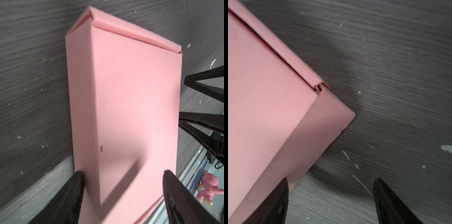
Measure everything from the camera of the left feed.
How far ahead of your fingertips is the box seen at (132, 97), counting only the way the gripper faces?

0.024 metres

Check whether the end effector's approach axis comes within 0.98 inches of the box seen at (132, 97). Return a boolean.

False

